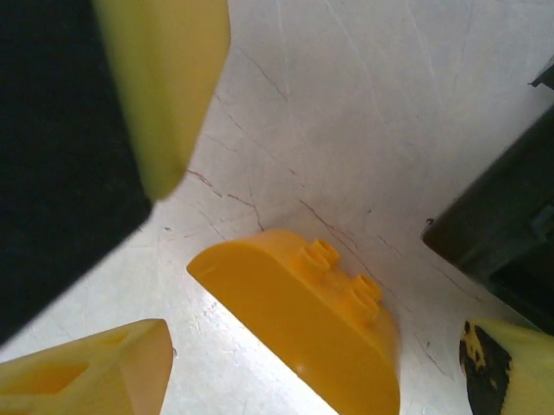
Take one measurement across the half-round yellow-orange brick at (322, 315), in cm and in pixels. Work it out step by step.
Actual size ≈ 5.0 cm
Edge pixels: (241, 239), (399, 387)
Apparent size = sqrt((399 - 241)^2 + (387 - 239)^2) = 216 px
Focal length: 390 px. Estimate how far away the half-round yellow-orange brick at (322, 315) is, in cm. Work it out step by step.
Distance from the camera = focal length * actual size / apparent size = 390 * 5.0 / 216 = 9.0 cm
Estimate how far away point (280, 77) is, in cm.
12.5
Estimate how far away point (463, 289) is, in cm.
11.2
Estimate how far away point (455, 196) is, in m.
0.112
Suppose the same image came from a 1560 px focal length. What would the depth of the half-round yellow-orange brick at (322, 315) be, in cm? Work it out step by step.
Distance from the camera = focal length * actual size / apparent size = 1560 * 5.0 / 216 = 36.1 cm
